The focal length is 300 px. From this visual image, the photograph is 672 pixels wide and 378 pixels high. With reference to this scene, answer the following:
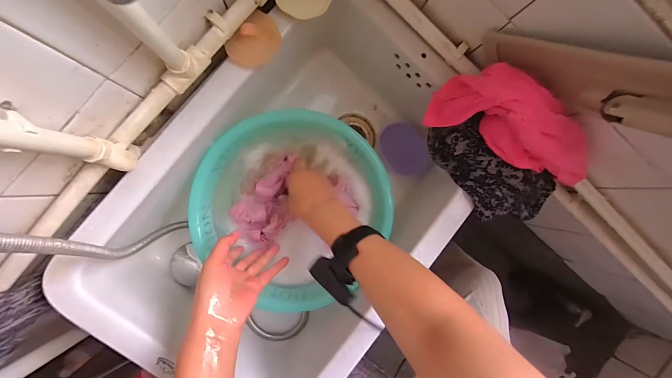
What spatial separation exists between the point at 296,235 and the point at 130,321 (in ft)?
0.833

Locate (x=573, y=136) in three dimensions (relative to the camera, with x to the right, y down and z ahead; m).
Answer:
(0.294, -0.065, 0.367)

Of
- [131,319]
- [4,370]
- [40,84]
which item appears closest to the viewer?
[40,84]

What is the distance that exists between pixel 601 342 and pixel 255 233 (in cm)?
98.2

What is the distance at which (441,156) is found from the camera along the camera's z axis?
0.467 m

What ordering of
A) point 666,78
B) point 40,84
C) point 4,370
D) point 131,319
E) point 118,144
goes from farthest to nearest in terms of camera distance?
point 4,370 → point 131,319 → point 118,144 → point 666,78 → point 40,84

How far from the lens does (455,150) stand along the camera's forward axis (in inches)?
16.95

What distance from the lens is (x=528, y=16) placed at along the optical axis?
1.243 feet

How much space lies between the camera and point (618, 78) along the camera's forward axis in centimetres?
29.9

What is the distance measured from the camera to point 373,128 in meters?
0.614

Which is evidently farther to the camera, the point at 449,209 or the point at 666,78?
the point at 449,209

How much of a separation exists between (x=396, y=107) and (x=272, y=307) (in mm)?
421

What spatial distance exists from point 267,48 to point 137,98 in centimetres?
16.7

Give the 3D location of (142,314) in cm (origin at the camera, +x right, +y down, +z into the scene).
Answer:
(-26.1, 16.9, 40.7)

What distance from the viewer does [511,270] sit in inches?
40.98

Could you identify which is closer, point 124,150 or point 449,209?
point 124,150

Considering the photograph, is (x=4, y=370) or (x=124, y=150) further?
(x=4, y=370)

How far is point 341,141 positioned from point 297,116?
83 mm

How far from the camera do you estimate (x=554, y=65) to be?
0.341 metres

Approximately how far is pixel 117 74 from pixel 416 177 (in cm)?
51.1

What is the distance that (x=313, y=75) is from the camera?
593 mm

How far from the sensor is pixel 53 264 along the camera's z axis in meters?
0.370

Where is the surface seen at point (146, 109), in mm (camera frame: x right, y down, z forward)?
(-222, -93, 355)
